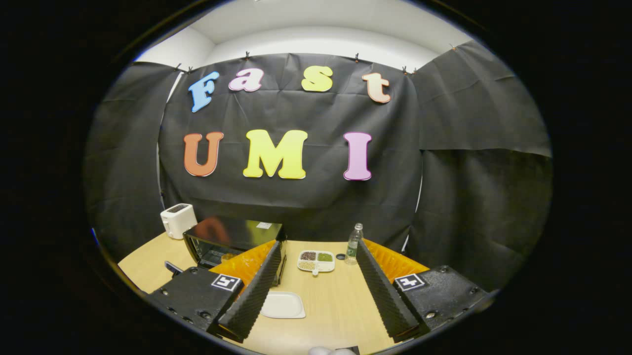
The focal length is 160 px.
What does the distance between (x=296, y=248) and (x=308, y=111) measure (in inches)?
33.82

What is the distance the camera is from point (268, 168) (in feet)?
2.803

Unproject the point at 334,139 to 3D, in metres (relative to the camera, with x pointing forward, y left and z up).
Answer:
(0.862, -0.099, 0.263)

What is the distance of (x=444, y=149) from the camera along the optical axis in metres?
0.636

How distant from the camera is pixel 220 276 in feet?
0.210

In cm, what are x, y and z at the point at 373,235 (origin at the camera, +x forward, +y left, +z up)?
(90.9, -36.1, -39.7)

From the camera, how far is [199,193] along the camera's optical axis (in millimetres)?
793

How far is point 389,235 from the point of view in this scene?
90.2 cm

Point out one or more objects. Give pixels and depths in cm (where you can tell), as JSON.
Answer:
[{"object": "electric oven", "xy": [232, 239], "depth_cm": 44.3}, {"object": "white plate", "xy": [284, 306]}, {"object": "divided dish", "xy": [316, 260], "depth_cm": 60.7}]

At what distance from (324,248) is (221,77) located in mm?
1444

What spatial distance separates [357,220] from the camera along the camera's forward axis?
35.44 inches

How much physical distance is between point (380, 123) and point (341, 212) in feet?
2.118

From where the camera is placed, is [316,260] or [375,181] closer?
[316,260]

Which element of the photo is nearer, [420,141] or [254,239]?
[254,239]

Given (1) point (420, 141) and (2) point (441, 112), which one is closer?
(2) point (441, 112)

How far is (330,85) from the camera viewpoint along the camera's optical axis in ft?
2.717

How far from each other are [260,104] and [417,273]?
1035 millimetres

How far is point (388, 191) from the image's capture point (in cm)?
88.8
